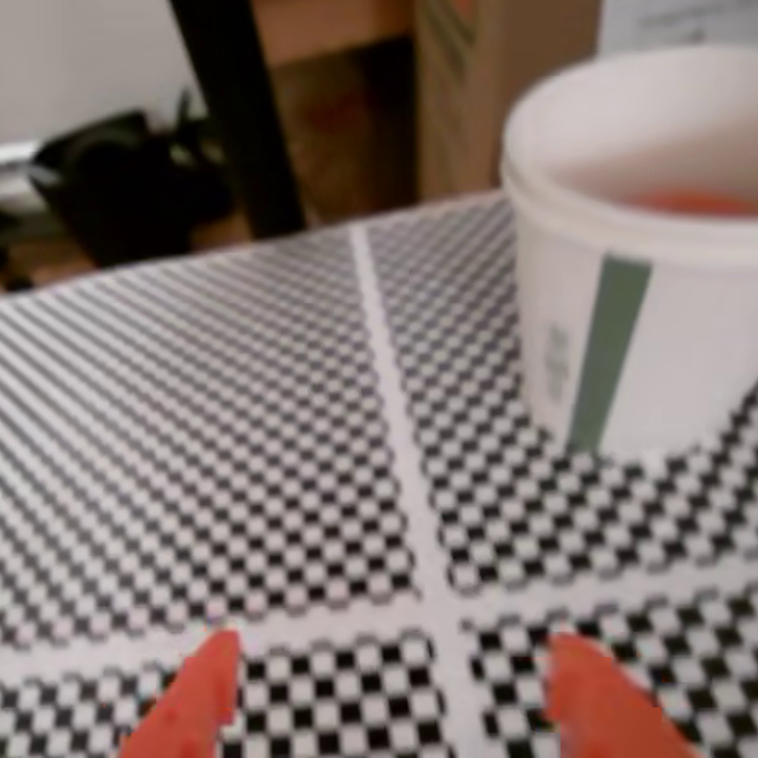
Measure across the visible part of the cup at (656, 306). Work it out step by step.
Physical size ≈ 11.7 cm
Edges: (656, 51), (656, 454)
Apparent size = 454 - 51 = 403 px
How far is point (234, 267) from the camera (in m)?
0.291
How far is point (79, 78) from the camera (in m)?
1.268
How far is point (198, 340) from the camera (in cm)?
26.2
